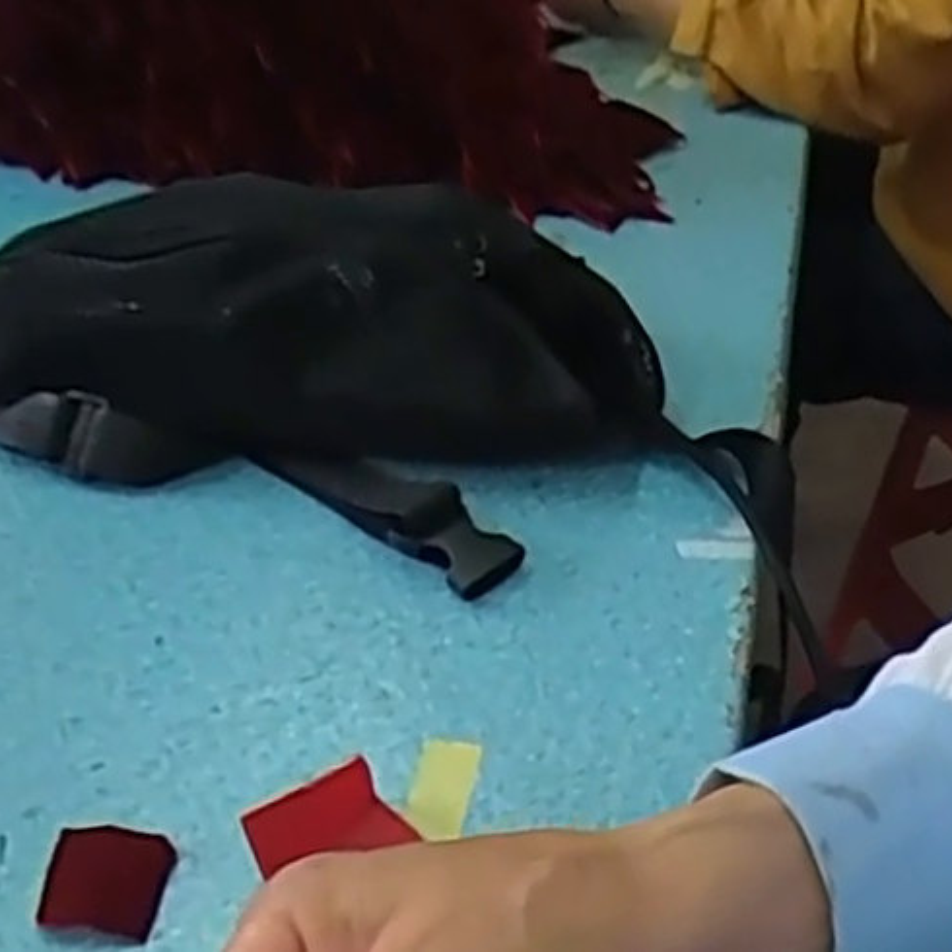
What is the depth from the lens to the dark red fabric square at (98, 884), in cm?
34.8
